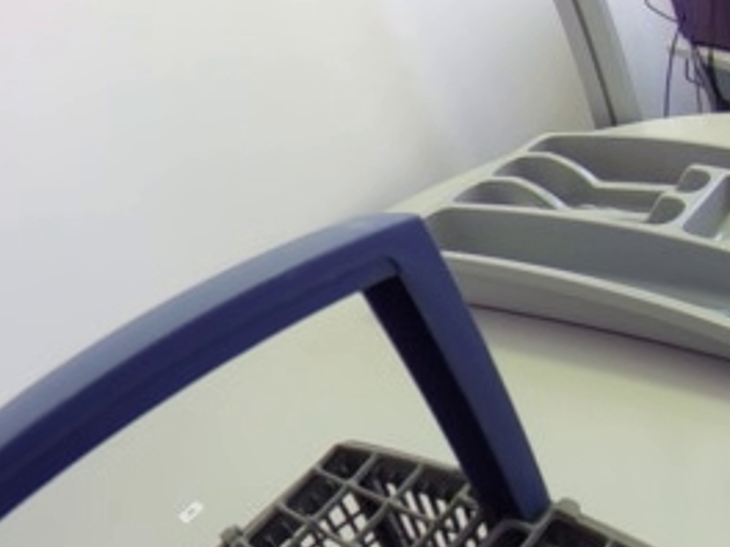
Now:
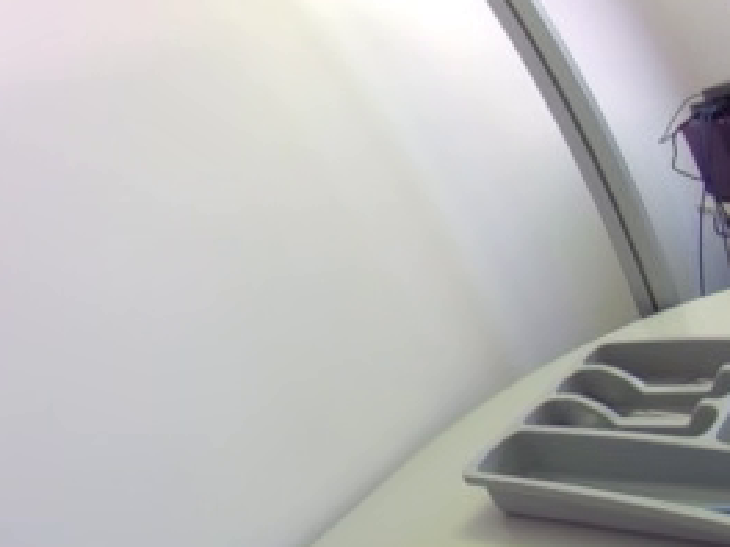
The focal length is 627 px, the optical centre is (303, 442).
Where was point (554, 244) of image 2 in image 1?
[508, 50]
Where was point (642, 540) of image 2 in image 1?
[590, 333]
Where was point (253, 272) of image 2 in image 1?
[160, 36]
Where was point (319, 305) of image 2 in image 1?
[234, 75]
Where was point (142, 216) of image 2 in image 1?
out of view
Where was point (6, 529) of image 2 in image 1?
out of view
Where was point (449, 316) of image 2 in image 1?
[383, 103]
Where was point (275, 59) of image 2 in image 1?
out of view
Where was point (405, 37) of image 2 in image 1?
out of view
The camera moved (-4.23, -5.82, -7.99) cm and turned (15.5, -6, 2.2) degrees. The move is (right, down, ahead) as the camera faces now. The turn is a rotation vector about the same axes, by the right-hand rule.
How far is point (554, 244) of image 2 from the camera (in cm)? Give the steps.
Match in image 1: (508, 50)
Lens distortion: too large to triangulate
Depth ≈ 106.5 cm
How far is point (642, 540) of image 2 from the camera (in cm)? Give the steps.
Match in image 1: (590, 333)
Lens distortion: too large to triangulate
Depth ≈ 45.9 cm
